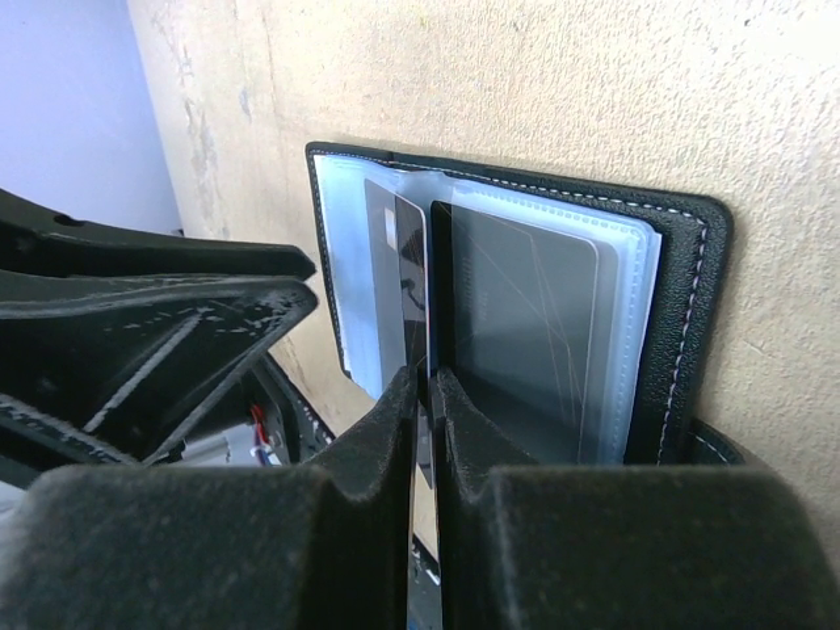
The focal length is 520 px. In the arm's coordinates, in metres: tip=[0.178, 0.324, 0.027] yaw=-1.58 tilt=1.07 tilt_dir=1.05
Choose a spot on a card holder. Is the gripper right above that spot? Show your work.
Card holder: pixel (692, 223)
Spot straight below the gripper: (471, 361)
Gap right in the image ~ 0.062 m
Gap up in the image ~ 0.057 m
Image right, in the arm's axes = (cos(yaw), sin(yaw)) = (cos(-1.58), sin(-1.58)) = (-0.009, -1.000)
Image up, in the arm's axes = (-sin(yaw), cos(yaw)) = (1.000, -0.009)
Move = gap right * image right + gap up * image up = 0.062 * (-0.009, -1.000) + 0.057 * (1.000, -0.009) = (0.056, -0.063) m
Goal = tip + move = (0.178, 0.324) + (0.056, -0.063) = (0.234, 0.261) m
Distance to move = sqrt(0.056**2 + (-0.063)**2) = 0.084 m
Lined up (within 0.02 m)? 0.084 >= 0.02, so no
